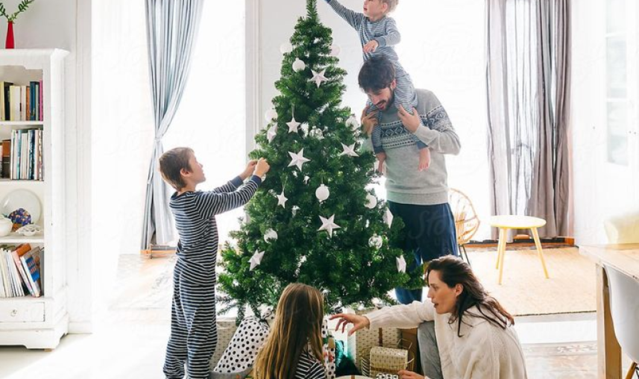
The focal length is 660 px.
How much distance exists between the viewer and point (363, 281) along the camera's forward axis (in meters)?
2.71

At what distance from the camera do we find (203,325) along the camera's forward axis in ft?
9.47

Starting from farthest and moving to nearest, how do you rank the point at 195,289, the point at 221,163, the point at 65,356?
the point at 221,163, the point at 65,356, the point at 195,289

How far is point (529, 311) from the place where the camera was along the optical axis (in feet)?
13.7

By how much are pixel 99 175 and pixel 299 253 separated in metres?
1.79

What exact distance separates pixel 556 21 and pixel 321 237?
3.68 metres

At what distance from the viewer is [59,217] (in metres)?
3.74

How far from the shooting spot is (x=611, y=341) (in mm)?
2893

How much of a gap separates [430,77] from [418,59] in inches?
8.5

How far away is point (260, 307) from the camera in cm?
291

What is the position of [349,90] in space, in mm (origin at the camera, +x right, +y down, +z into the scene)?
(171, -569, 3805)

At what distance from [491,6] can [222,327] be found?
365cm

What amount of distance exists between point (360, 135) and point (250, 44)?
4.07 ft

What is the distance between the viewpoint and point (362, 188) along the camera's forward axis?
2.69 m

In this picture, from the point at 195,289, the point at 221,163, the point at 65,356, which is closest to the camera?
the point at 195,289

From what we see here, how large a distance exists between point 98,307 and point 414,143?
2169 mm

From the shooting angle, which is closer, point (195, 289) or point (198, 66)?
point (195, 289)

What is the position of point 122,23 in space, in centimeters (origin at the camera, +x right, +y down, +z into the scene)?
(-150, -127, 506)

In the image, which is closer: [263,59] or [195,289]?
[195,289]

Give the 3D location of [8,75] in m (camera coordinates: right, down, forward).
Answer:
(-1.79, -0.65, 3.82)

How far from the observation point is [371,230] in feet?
8.79

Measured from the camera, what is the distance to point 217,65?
5.21 m

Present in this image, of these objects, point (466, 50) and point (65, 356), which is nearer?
point (65, 356)
